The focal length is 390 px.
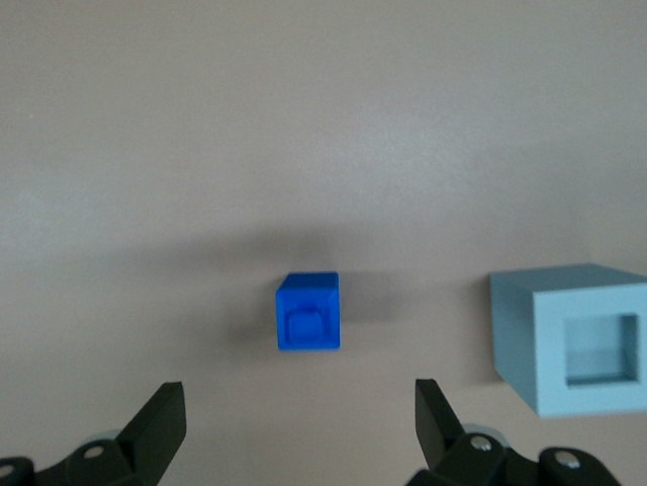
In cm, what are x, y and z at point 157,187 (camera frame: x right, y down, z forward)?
(-14.8, -4.8, 33.7)

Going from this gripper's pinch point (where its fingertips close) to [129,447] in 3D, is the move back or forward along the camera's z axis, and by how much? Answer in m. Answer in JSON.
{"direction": "back", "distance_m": 0.050}

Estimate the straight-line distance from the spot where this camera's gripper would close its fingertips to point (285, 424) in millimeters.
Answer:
234

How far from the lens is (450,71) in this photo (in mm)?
322

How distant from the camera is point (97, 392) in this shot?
0.358 meters

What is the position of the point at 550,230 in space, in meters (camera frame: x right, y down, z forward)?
(0.192, -0.011, 0.335)

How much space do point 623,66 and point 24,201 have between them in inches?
20.61

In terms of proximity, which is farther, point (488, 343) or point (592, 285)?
point (488, 343)

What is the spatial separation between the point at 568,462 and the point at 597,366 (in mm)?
237

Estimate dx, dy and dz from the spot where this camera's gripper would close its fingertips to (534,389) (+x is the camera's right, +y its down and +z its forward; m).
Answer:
(0.154, 0.049, 0.116)

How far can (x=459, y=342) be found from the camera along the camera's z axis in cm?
34.7

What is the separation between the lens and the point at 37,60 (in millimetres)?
327

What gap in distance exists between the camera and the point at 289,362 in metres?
0.351

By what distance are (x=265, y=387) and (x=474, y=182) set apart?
0.259 metres

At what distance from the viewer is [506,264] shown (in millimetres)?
339

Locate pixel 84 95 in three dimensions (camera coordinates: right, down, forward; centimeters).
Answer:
(-20.8, -12.6, 32.9)

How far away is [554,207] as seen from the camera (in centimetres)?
33.3

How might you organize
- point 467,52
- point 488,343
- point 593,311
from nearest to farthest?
point 593,311
point 467,52
point 488,343

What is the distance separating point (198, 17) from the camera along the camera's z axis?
32.1cm

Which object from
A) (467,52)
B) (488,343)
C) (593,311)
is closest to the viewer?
(593,311)

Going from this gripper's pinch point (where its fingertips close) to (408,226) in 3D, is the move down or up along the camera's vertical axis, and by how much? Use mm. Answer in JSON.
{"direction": "up", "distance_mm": 68}

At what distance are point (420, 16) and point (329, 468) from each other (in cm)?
40.5

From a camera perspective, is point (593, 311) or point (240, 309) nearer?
point (593, 311)

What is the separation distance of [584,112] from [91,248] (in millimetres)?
441

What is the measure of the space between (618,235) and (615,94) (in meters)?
0.118

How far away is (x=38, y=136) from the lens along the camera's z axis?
0.334 m

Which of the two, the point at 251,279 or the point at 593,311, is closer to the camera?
the point at 593,311
